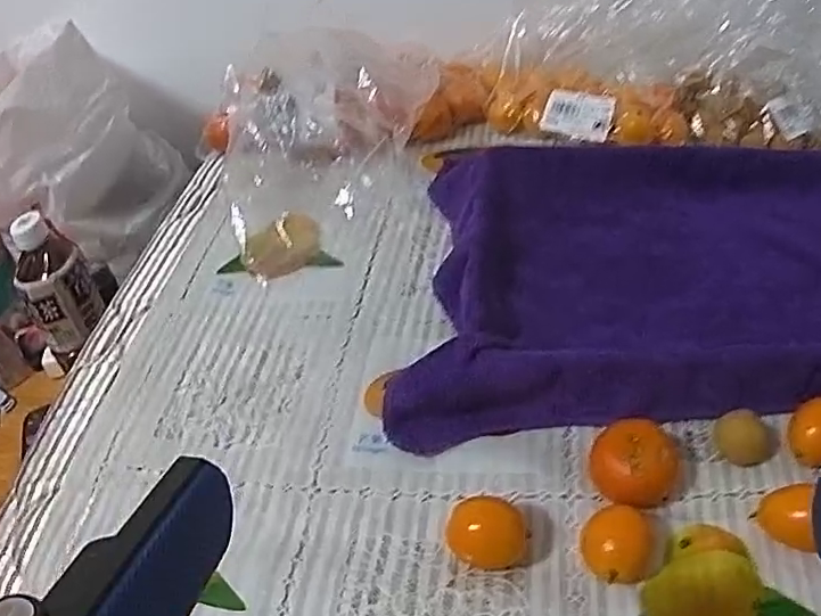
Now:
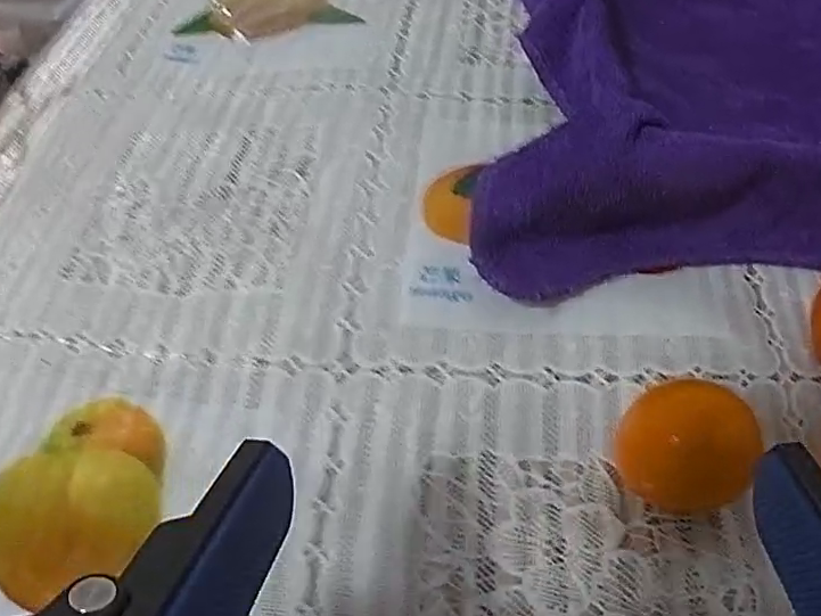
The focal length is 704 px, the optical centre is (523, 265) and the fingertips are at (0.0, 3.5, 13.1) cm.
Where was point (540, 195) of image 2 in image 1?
[417, 393]
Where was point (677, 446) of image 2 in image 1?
[473, 532]
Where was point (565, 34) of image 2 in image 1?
[459, 277]
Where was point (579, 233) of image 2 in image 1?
[448, 414]
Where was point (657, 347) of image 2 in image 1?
[491, 480]
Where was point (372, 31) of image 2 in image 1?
[347, 271]
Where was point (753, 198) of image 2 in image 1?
[559, 387]
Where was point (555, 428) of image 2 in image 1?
[425, 524]
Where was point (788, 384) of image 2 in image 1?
[572, 501]
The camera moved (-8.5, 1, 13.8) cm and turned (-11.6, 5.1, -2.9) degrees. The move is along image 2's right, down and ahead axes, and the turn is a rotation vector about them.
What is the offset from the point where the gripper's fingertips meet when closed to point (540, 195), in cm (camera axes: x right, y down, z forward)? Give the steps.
Match in image 1: (417, 393)
Lens distortion: small
With the camera's turn undone = (417, 393) rotated by (11.6, -5.1, 2.9) degrees = (351, 243)
Shift in x = 351 − 540 = -189 px
Pixels from centre = 351 − 523 = -172 px
Depth = (focal length × move right − pixels from centre × move ahead) ÷ shift = (704 × (-8.5) − (-172) × 13.8) ÷ (-189) = (-5984 − (-2373.6)) ÷ (-189) = -3610.4 ÷ (-189) = 19.1 cm
Right of the camera = (x − centre x) × depth ÷ focal length = (540 − 523) × 19.1 ÷ 704 = 0.5 cm
Down from the camera = (y − centre y) × depth ÷ focal length = (195 − 265) × 19.1 ÷ 704 = -1.9 cm
Offset = (right, down, depth) − fingertips = (0.5, -1.9, 19.1) − (0.0, 3.5, 13.1) = (0.5, -5.4, 6.0) cm
Would closing now pinch that exact spot? no
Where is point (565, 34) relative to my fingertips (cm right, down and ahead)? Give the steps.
Match in image 1: (459, 277)
Lens distortion: small
With the camera's turn undone = (459, 277) rotated by (11.6, -5.1, 2.9) degrees = (396, 127)
Shift in x = 396 − 565 = -169 px
Pixels from centre = 396 − 523 = -127 px
Depth = (focal length × move right − pixels from centre × move ahead) ÷ shift = (704 × (-8.5) − (-127) × 13.8) ÷ (-169) = (-5984 − (-1752.6)) ÷ (-169) = -4231.4 ÷ (-169) = 25.0 cm
Right of the camera ≈ 1.5 cm
Down from the camera ≈ -8.5 cm
Offset = (right, down, depth) − fingertips = (1.5, -8.5, 25.0) − (0.0, 3.5, 13.1) = (1.5, -12.0, 11.9) cm
Would closing now pinch that exact spot? no
